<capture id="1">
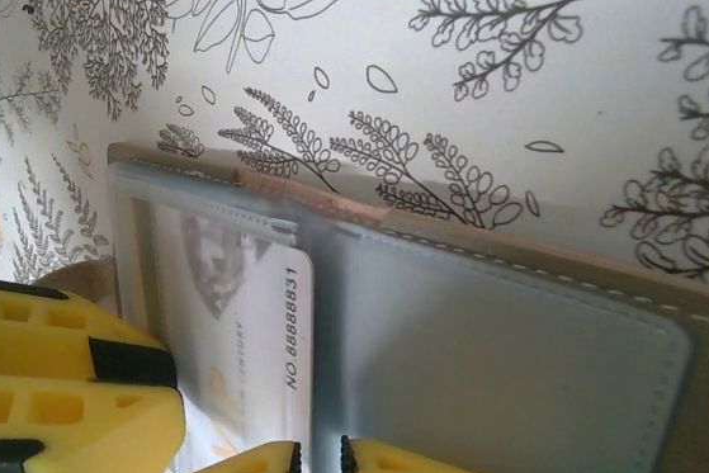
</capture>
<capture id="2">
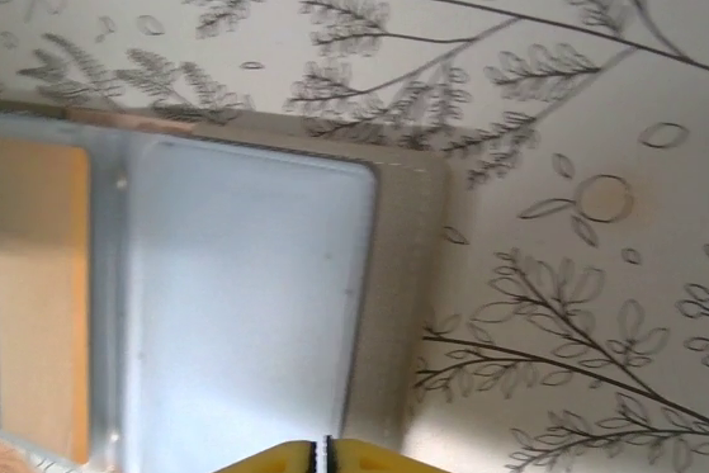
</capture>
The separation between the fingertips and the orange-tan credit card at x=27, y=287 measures 100 millimetres.
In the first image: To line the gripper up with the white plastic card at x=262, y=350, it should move 12 millimetres to the left and 12 millimetres up.
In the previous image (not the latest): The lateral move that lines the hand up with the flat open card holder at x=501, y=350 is 26 millimetres to the right.
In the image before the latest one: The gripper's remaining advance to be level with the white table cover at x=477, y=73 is 8 millimetres.
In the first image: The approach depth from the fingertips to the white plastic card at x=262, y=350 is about 19 millimetres.
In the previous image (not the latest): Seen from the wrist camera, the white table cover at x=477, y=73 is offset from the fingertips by 22 millimetres to the right.
